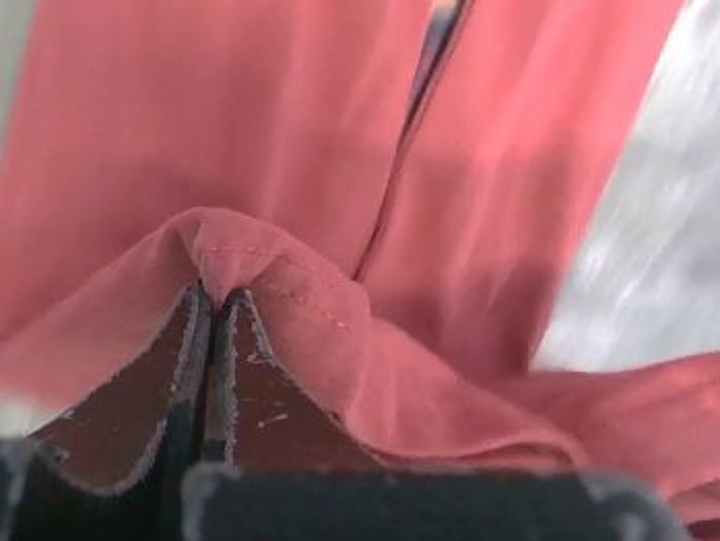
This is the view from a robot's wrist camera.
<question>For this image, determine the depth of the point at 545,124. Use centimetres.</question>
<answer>Around 31.1 cm.</answer>
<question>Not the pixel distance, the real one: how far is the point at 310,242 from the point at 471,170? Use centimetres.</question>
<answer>Just about 6.6 cm.</answer>
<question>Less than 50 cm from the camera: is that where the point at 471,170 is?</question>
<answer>Yes.</answer>
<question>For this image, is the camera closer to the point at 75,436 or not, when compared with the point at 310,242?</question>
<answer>Yes.</answer>
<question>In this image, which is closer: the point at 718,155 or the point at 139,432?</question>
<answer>The point at 139,432 is nearer the lens.</answer>
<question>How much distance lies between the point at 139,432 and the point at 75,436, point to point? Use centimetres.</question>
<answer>Looks like 0.6 cm.</answer>
